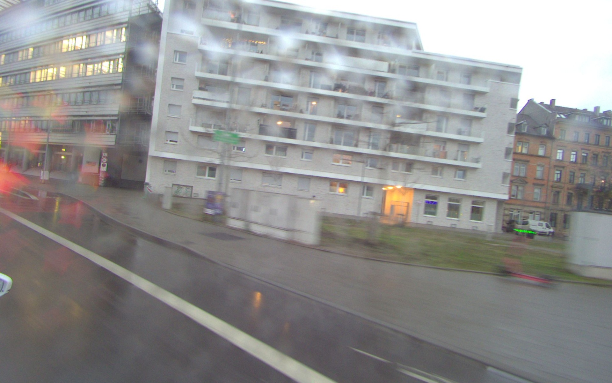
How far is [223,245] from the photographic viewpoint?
822 centimetres

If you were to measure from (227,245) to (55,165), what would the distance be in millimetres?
45906

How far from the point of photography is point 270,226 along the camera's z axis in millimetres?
10207

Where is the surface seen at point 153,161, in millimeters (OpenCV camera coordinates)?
(-16548, -3950, 33777)

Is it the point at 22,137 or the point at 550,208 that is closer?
the point at 22,137

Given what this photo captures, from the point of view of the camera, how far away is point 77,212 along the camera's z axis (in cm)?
3880

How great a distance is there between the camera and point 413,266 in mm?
7851

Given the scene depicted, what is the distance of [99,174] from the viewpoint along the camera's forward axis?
40.0 m

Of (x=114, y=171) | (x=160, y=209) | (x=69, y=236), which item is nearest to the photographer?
(x=69, y=236)

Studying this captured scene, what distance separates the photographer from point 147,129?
122ft

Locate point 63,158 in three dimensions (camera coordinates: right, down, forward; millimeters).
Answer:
(-37699, -6130, 48631)

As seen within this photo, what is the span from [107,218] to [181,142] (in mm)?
23677

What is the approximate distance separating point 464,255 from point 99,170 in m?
38.0

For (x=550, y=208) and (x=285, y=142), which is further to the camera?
(x=550, y=208)

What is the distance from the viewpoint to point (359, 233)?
15.5 metres

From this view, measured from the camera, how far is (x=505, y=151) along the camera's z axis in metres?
35.9

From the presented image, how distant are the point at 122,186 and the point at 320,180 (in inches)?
1051

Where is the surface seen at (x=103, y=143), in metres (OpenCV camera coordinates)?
(-22.88, -6.13, 35.29)

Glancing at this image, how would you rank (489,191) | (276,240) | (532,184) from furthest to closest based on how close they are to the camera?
(532,184) > (489,191) > (276,240)

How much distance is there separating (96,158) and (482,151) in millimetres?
46662

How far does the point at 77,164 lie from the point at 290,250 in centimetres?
4169

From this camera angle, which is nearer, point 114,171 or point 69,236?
point 69,236

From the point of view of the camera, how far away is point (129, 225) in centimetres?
997
